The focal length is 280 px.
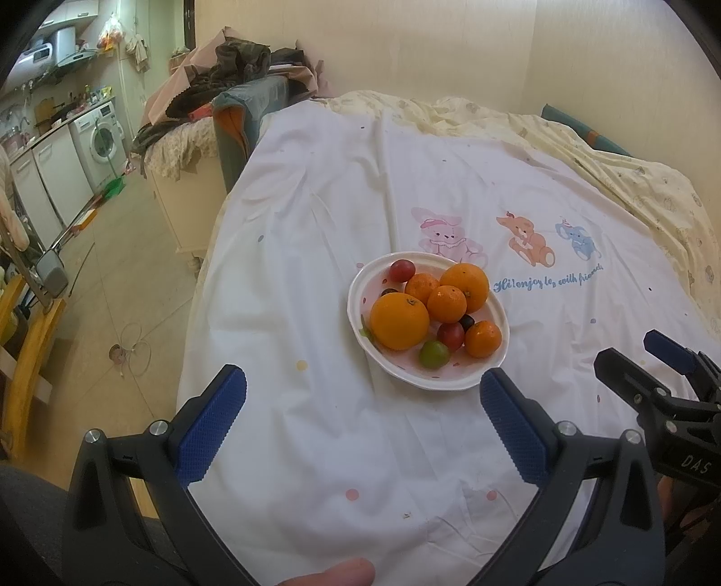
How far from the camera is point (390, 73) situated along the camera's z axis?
1.246 metres

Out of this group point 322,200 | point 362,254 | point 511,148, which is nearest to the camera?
point 362,254

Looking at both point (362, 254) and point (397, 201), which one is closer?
point (362, 254)

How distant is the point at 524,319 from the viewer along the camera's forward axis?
32.6 cm

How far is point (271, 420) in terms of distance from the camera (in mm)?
210

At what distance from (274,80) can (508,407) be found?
84.4 centimetres

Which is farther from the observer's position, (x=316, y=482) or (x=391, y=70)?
(x=391, y=70)

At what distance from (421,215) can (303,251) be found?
223mm

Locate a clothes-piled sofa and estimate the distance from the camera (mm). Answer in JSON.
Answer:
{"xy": [235, 104], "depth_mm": 365}

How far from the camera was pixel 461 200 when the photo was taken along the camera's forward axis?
1.656ft

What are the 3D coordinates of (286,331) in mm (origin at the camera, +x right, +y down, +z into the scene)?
(-75, 41, 264)

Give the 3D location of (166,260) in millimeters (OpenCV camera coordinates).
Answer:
(-892, -130, 1036)

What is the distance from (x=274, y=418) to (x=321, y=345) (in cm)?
9.0

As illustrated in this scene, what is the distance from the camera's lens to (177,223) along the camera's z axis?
792 millimetres

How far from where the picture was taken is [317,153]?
57.9cm

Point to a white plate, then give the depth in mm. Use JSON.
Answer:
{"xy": [451, 384], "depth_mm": 251}

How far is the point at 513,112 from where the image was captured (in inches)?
55.61

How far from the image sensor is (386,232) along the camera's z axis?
41.7 cm

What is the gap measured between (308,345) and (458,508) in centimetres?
21.0

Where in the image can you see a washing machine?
[102, 135]

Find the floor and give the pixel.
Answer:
(113, 289)
